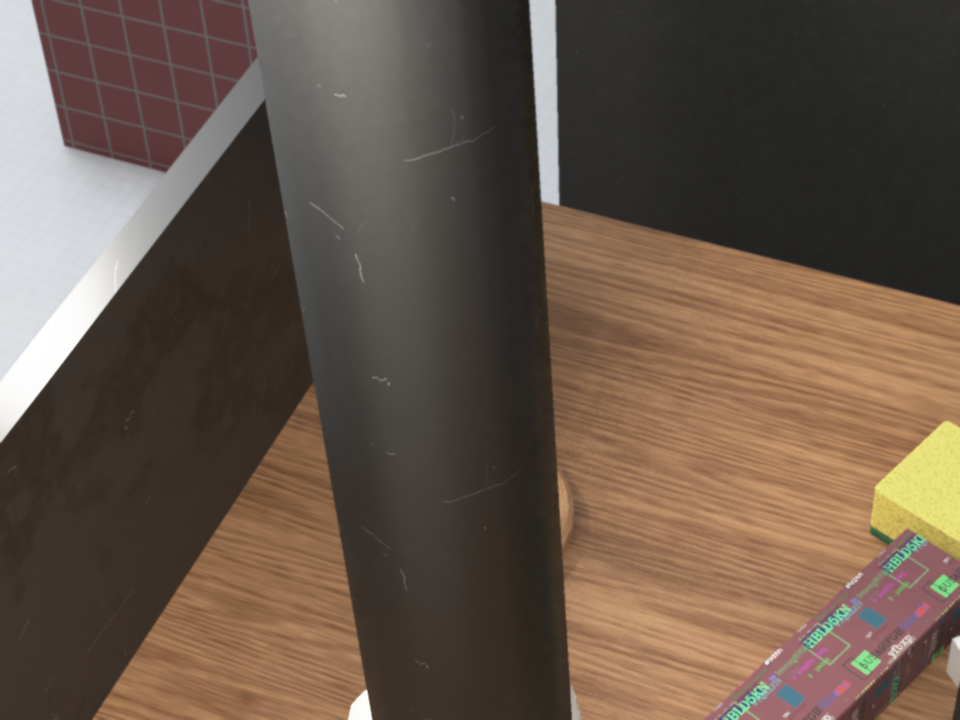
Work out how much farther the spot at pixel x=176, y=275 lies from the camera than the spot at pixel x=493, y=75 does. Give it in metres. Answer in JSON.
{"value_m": 0.46}
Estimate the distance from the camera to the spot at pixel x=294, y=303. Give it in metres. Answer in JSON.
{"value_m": 1.26}
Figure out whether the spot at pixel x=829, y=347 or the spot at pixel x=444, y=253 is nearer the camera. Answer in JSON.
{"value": "spot at pixel x=444, y=253"}
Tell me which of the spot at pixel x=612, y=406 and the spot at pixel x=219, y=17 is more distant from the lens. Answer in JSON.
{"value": "spot at pixel x=219, y=17"}
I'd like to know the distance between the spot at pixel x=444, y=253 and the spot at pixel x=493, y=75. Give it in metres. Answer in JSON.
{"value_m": 0.06}
